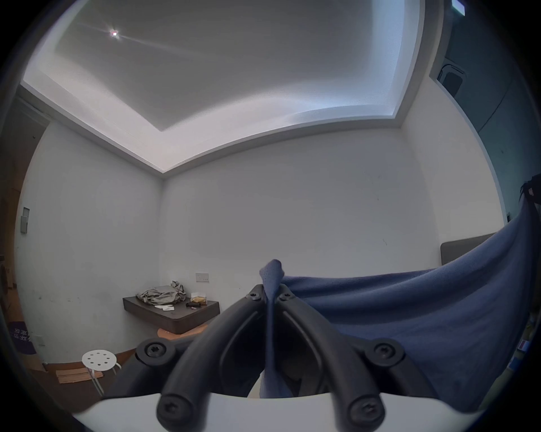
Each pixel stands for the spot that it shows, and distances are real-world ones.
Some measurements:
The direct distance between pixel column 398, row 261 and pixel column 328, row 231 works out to 2.4ft.
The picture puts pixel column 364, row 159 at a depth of 4.5ft.
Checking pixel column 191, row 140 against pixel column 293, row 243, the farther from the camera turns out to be pixel column 191, row 140.
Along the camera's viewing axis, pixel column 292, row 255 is 4.4ft out.
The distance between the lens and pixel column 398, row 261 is 3.6ft.
